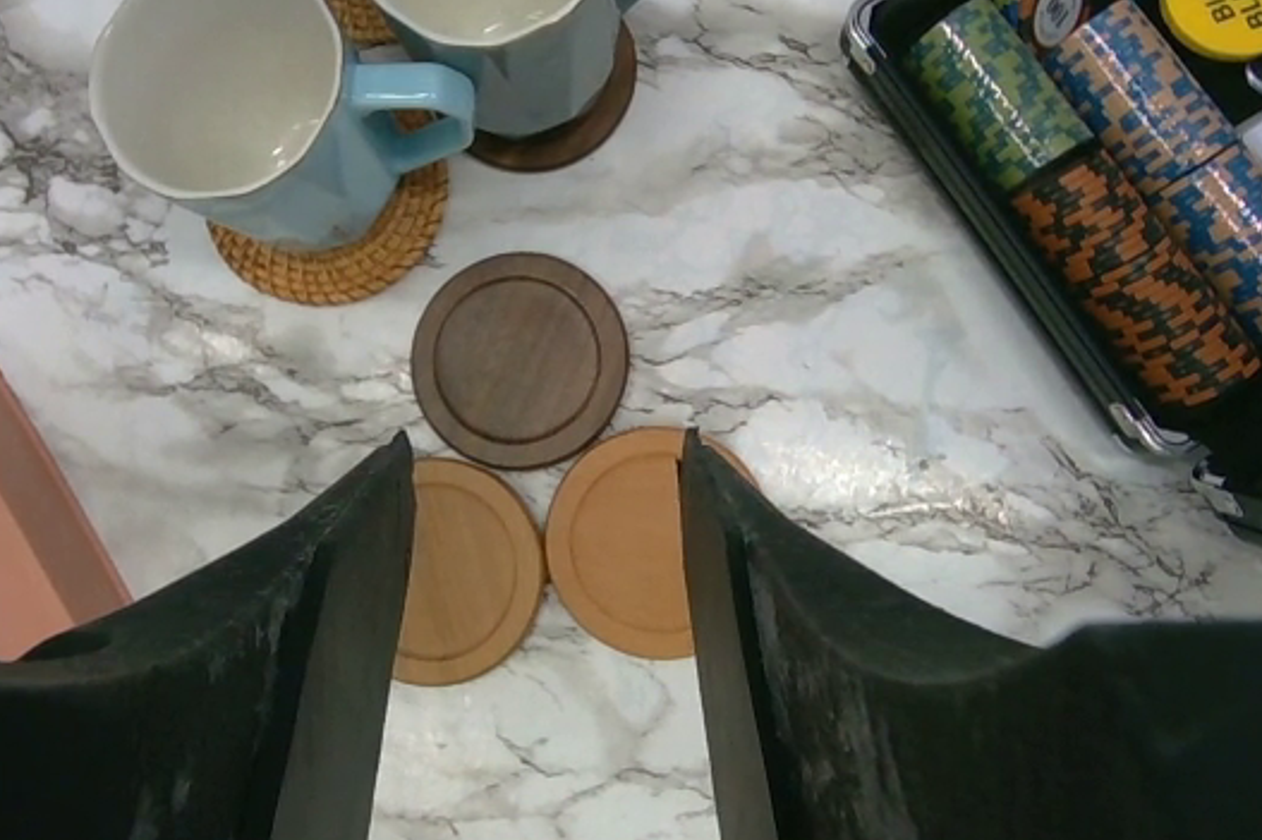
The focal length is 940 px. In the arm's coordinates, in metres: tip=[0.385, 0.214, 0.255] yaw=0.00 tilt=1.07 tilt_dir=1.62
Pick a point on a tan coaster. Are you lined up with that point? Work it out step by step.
Tan coaster: at (477, 561)
Where the gripper would land if it went straight down: (618, 508)
Error right in the picture ~ -0.057 m
Error up in the picture ~ -0.020 m
Picture right, in the arm's axes = (cos(yaw), sin(yaw)) = (cos(0.00), sin(0.00)) = (1.000, 0.000)
Picture up, in the arm's axes = (-sin(yaw), cos(yaw)) = (0.000, 1.000)
Move = error right * picture right + error up * picture up = -0.057 * (1.000, 0.000) + (-0.020) * (0.000, 1.000) = (-0.057, -0.020) m
Goal = tip + move = (0.385, 0.214) + (-0.057, -0.020) = (0.328, 0.194) m
Distance to move = sqrt((-0.057)**2 + (-0.020)**2) = 0.060 m
Lined up (within 0.02 m)? 0.060 >= 0.02, so no
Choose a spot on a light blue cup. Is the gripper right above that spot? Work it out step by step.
Light blue cup: at (233, 101)
Where the gripper would land if it went straight down: (618, 508)
Error right in the picture ~ -0.126 m
Error up in the picture ~ 0.137 m
Picture right, in the arm's axes = (cos(yaw), sin(yaw)) = (cos(0.00), sin(0.00)) = (1.000, 0.000)
Picture up, in the arm's axes = (-sin(yaw), cos(yaw)) = (0.000, 1.000)
Move = error right * picture right + error up * picture up = -0.126 * (1.000, 0.000) + 0.137 * (0.000, 1.000) = (-0.126, 0.137) m
Goal = tip + move = (0.385, 0.214) + (-0.126, 0.137) = (0.259, 0.351) m
Distance to move = sqrt((-0.126)**2 + 0.137**2) = 0.186 m
Lined up (within 0.02 m)? 0.186 >= 0.02, so no
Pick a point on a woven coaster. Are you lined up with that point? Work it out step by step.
Woven coaster: at (346, 274)
Where the gripper would land if it went straight down: (618, 508)
Error right in the picture ~ -0.114 m
Error up in the picture ~ 0.099 m
Picture right, in the arm's axes = (cos(yaw), sin(yaw)) = (cos(0.00), sin(0.00)) = (1.000, 0.000)
Picture up, in the arm's axes = (-sin(yaw), cos(yaw)) = (0.000, 1.000)
Move = error right * picture right + error up * picture up = -0.114 * (1.000, 0.000) + 0.099 * (0.000, 1.000) = (-0.114, 0.099) m
Goal = tip + move = (0.385, 0.214) + (-0.114, 0.099) = (0.271, 0.313) m
Distance to move = sqrt((-0.114)**2 + 0.099**2) = 0.151 m
Lined up (within 0.02 m)? 0.151 >= 0.02, so no
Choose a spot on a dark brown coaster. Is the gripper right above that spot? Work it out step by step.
Dark brown coaster: at (520, 350)
Where the gripper would land if it went straight down: (618, 508)
Error right in the picture ~ -0.039 m
Error up in the picture ~ 0.064 m
Picture right, in the arm's axes = (cos(yaw), sin(yaw)) = (cos(0.00), sin(0.00)) = (1.000, 0.000)
Picture up, in the arm's axes = (-sin(yaw), cos(yaw)) = (0.000, 1.000)
Move = error right * picture right + error up * picture up = -0.039 * (1.000, 0.000) + 0.064 * (0.000, 1.000) = (-0.039, 0.064) m
Goal = tip + move = (0.385, 0.214) + (-0.039, 0.064) = (0.346, 0.278) m
Distance to move = sqrt((-0.039)**2 + 0.064**2) = 0.075 m
Lined up (within 0.02 m)? 0.075 >= 0.02, so no
